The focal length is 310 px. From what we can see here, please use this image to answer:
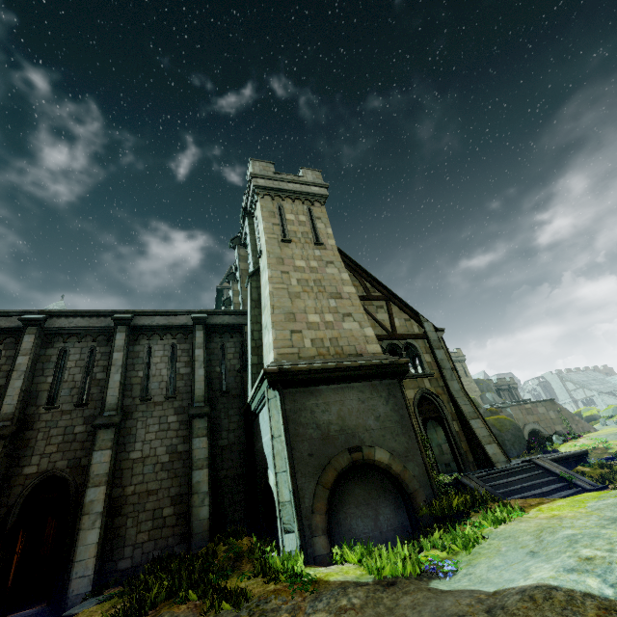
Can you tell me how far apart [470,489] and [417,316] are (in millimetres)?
8645

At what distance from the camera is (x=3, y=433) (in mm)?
10297

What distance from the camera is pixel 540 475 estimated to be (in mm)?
11609

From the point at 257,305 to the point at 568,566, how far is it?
1161 cm

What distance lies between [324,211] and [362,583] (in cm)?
1446

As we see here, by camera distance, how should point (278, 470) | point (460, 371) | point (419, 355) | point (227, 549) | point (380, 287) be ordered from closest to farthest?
1. point (278, 470)
2. point (227, 549)
3. point (419, 355)
4. point (380, 287)
5. point (460, 371)

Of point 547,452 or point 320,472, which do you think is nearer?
point 320,472

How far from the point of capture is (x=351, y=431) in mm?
9477

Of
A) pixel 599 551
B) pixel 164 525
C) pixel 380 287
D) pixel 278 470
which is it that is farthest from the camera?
pixel 380 287

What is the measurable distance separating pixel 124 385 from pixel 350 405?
9.48 m

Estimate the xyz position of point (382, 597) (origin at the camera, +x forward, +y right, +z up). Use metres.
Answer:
(5.04, 1.21, -4.72)

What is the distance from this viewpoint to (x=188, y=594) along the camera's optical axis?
6453 mm

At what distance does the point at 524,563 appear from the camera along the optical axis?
520 centimetres

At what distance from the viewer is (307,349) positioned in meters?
11.0

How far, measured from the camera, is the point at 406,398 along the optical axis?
1082 cm

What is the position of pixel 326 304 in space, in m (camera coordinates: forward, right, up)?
(12.56, 0.73, 0.18)

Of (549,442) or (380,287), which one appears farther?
(549,442)

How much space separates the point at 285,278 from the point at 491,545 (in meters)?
10.0

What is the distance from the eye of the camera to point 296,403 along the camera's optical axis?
9422 mm

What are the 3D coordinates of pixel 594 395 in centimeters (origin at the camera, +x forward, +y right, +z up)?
(7031, 6515, -1989)

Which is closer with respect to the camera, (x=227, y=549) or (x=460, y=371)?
(x=227, y=549)

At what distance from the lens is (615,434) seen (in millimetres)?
23828

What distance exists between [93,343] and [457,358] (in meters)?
54.7
